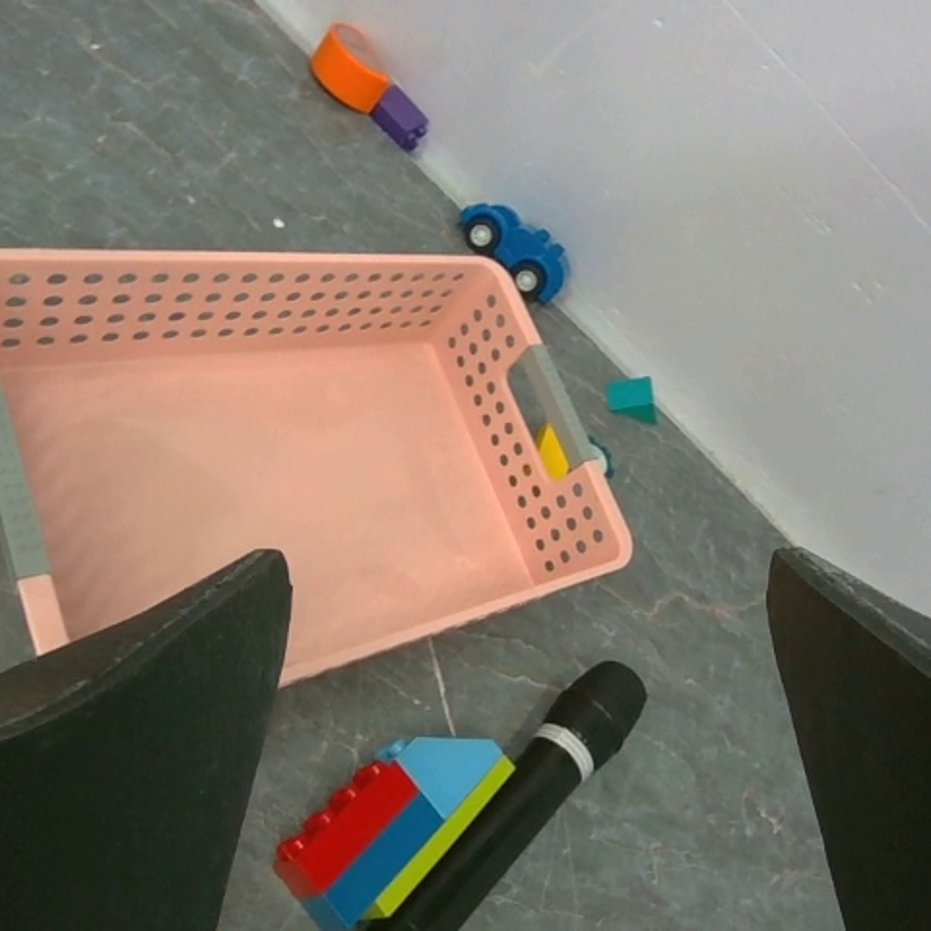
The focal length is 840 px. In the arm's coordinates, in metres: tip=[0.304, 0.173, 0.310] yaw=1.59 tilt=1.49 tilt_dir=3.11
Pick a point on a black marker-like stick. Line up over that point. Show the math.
Black marker-like stick: pixel (534, 786)
Spot straight below the gripper: (159, 833)
Offset right in the image ≈ 0.170 m
Offset up in the image ≈ 0.035 m
Image right, in the arm's axes = (cos(yaw), sin(yaw)) = (cos(1.59), sin(1.59)) = (-0.019, 1.000)
Image up, in the arm's axes = (-sin(yaw), cos(yaw)) = (-1.000, -0.019)
Move = offset right × image right + offset up × image up = 0.170 × (-0.019, 1.000) + 0.035 × (-1.000, -0.019) = (-0.038, 0.169) m
New position = tip + move = (0.304, 0.173) + (-0.038, 0.169) = (0.266, 0.342) m
Distance to move = √((-0.038)² + 0.169²) = 0.173 m
Lined up before moving (within 0.02 m)? 0.173 ≥ 0.02, so no
